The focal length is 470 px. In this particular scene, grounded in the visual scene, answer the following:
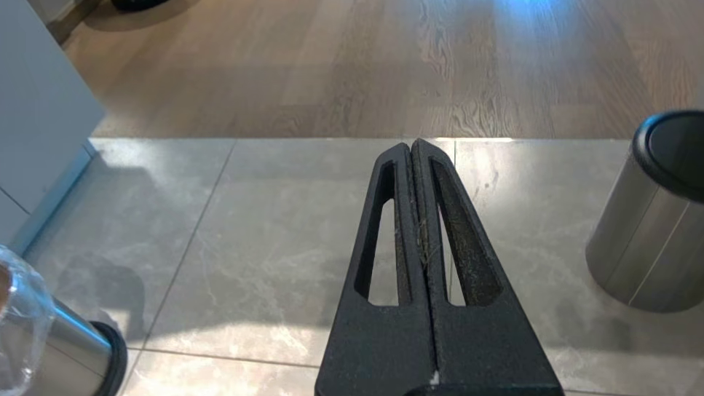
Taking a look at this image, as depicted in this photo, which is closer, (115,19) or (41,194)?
(41,194)

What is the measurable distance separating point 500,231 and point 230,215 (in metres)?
0.62

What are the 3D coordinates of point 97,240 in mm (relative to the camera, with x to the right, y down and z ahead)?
(-597, 99, 1129)

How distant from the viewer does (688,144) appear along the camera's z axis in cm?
68.0

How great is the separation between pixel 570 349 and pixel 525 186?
375mm

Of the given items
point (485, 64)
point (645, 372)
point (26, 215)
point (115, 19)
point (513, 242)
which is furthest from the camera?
point (115, 19)

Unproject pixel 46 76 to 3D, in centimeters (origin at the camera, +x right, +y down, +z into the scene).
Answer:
(-70.4, -28.1, 109.4)

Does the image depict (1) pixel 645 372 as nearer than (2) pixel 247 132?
Yes

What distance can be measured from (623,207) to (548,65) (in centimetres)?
69.7

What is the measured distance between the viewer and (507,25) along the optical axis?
4.769 ft

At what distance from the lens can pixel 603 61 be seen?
50.58 inches

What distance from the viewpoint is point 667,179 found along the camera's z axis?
64.6 cm

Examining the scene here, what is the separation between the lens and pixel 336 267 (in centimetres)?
97.6

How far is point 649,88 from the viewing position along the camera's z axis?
1.19 metres

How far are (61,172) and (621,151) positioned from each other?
4.371ft

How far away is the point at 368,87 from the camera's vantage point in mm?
1355

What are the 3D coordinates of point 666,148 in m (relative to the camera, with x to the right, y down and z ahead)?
(0.482, -0.075, 0.682)

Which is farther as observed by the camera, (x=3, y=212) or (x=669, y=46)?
(x=669, y=46)

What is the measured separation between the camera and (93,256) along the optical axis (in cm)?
109.9

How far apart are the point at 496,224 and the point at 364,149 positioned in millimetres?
388

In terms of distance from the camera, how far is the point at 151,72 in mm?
1560

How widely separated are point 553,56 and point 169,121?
1146 mm

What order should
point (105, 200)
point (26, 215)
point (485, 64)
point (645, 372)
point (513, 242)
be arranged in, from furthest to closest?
point (485, 64)
point (105, 200)
point (26, 215)
point (513, 242)
point (645, 372)
